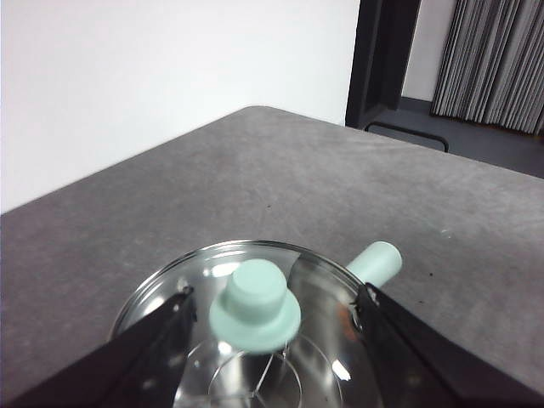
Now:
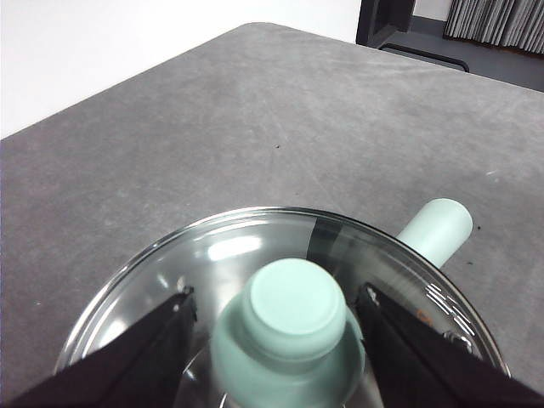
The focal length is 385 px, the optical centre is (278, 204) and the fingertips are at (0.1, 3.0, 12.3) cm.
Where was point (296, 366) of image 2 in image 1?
[260, 317]
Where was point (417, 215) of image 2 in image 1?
[361, 254]
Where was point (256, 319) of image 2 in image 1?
[236, 289]
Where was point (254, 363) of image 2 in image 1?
[236, 320]
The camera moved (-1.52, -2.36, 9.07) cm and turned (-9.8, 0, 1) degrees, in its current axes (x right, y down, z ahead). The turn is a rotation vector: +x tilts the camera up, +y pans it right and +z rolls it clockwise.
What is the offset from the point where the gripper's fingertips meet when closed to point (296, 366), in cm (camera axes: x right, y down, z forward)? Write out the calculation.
In image 1: (260, 317)
Lens distortion: small
With the camera's turn undone = (260, 317) rotated by (9.8, 0, -1) degrees = (262, 249)
Disparity in y = 249 - 366 = -117 px
Pixels from centre = 249 - 204 = 45 px
Depth = (focal length * move down - pixels from centre * move ahead) / disparity = (385 * (-2.36) - 45 * 9.07) / (-117) = (-908.6 - 408.15) / (-117) = -1316.75 / (-117) = 11.3 cm
Right of the camera = (x - centre x) * depth / focal length = (296 - 278) * 11.3 / 385 = 0.5 cm
Down from the camera = (y - centre y) * depth / focal length = (366 - 204) * 11.3 / 385 = 4.8 cm
From the fingertips = (right, down, depth) - fingertips = (0.5, 4.8, 11.3) - (0.1, 3.0, 12.3) = (0.4, 1.8, -1.0) cm
Would the fingertips close on that exact spot? maybe
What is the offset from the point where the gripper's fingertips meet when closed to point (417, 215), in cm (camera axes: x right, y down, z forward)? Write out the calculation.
In image 1: (361, 254)
Lens distortion: small
With the camera's turn undone = (361, 254) rotated by (9.8, 0, -1) degrees = (361, 186)
Disparity in x = 361 - 417 = -56 px
Pixels from centre = 361 - 278 = 83 px
Depth = (focal length * move right - pixels from centre * move ahead) / disparity = (385 * (-1.52) - 83 * 9.07) / (-56) = (-585.2 - 752.81) / (-56) = -1338.01 / (-56) = 23.9 cm
Right of the camera = (x - centre x) * depth / focal length = (417 - 278) * 23.9 / 385 = 8.6 cm
Down from the camera = (y - centre y) * depth / focal length = (215 - 204) * 23.9 / 385 = 0.7 cm
From the fingertips = (right, down, depth) - fingertips = (8.6, 0.7, 23.9) - (0.1, 3.0, 12.3) = (8.5, -2.3, 11.6) cm
Would the fingertips close on that exact spot? no
